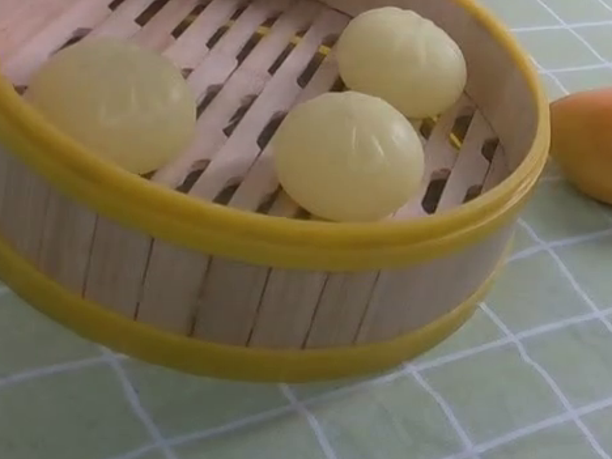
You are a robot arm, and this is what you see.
When you look at this picture and think about how far things are from the camera, which would you say is nearer, the point at (x=170, y=42) or the point at (x=407, y=395)? Return JSON.
Answer: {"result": "point at (x=407, y=395)"}
Need to know the nearer one: the point at (x=287, y=361) or the point at (x=514, y=290). Return JSON.
Answer: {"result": "point at (x=287, y=361)"}
How far away from the viewer does the point at (x=242, y=455) sit in cm? Return JSON.
Answer: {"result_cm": 38.2}
